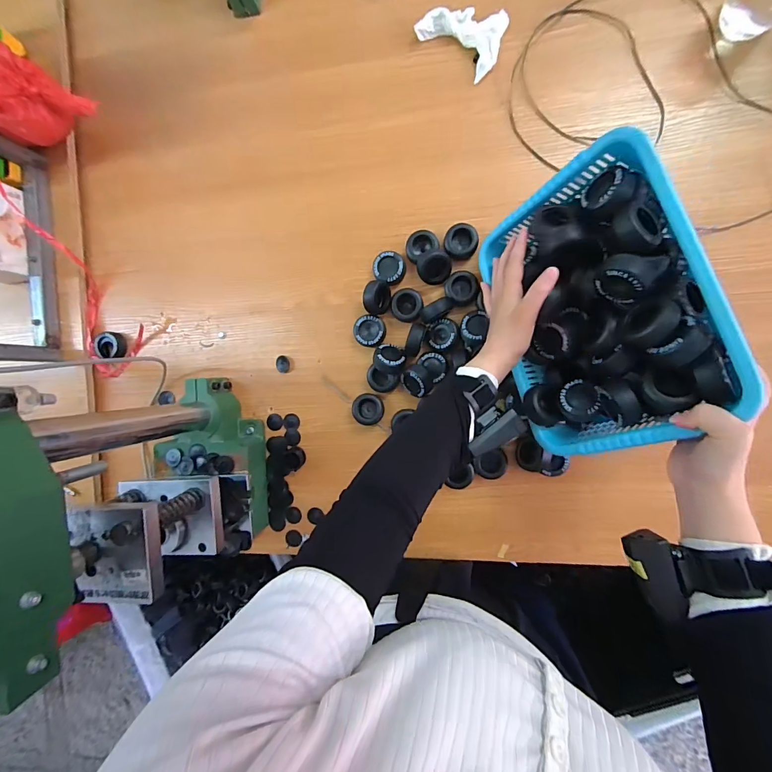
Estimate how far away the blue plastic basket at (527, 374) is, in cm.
43.4
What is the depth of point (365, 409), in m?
0.61
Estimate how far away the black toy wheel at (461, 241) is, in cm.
59.7
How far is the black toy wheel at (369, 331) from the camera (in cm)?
62.6
